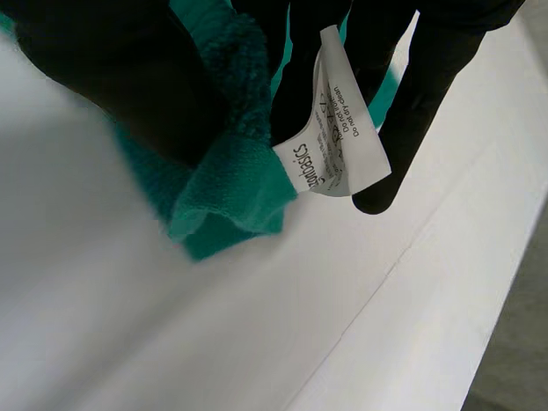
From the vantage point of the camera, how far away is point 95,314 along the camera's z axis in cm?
14.7

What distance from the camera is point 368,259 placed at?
0.242 meters

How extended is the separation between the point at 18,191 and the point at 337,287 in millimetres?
177

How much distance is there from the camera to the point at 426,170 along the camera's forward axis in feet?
0.997

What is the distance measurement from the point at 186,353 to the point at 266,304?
1.95 inches

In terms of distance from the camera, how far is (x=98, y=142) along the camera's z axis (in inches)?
6.30

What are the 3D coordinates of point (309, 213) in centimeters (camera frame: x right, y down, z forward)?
(2.2, 0.5, 22.0)

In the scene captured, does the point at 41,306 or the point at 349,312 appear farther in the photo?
the point at 349,312

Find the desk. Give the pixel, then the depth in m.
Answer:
[297, 347], 0.198 m

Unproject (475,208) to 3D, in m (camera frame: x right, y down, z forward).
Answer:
(0.197, 0.003, 0.340)

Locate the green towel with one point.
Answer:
[227,197]

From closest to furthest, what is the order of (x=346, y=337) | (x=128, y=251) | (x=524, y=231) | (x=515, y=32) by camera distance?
1. (x=128, y=251)
2. (x=346, y=337)
3. (x=524, y=231)
4. (x=515, y=32)

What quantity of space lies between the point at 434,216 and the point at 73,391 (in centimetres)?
27.8

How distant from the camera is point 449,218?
1.018 feet

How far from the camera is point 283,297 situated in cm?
19.9

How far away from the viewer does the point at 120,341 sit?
150mm

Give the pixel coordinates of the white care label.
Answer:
(332, 127)

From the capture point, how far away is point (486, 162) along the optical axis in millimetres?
372

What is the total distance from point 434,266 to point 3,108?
297 mm

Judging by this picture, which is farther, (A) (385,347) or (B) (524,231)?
(B) (524,231)
